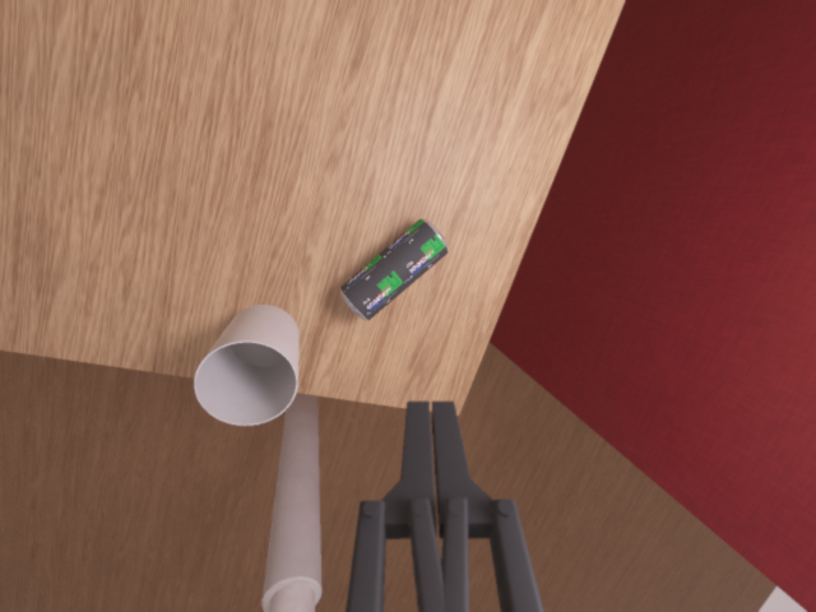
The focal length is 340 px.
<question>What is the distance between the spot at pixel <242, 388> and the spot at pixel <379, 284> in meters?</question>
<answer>0.19</answer>
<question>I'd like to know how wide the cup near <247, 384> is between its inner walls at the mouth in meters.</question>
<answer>0.09</answer>
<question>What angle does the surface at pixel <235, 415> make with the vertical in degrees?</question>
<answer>1</answer>
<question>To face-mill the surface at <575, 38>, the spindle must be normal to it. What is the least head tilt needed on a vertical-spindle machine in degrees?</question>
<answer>0</answer>
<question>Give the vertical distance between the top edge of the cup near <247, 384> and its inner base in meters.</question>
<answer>0.11</answer>
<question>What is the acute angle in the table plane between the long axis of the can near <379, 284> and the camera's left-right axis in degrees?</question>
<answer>38</answer>
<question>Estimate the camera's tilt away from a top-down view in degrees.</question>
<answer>23</answer>
